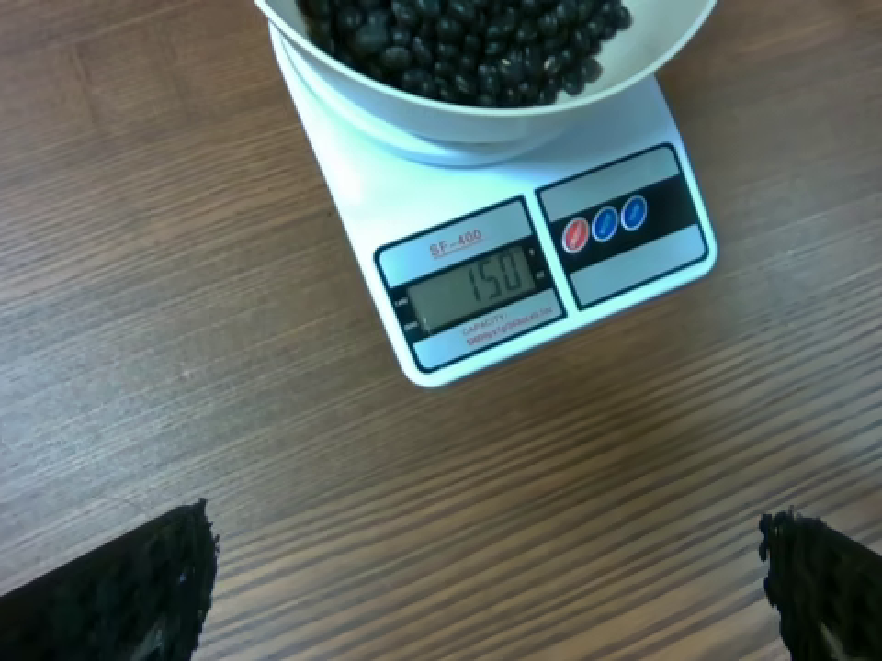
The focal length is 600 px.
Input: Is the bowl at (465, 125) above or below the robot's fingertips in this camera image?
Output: Above.
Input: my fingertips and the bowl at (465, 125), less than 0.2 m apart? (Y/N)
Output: Y.
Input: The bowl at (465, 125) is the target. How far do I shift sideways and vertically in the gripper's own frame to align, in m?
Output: Left by 0.011 m, then up by 0.049 m.
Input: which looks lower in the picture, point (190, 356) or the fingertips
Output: The fingertips.
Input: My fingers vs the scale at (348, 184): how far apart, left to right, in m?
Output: Left by 0.063 m.
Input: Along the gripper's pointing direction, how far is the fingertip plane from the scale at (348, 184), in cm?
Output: Approximately 17.3 cm.
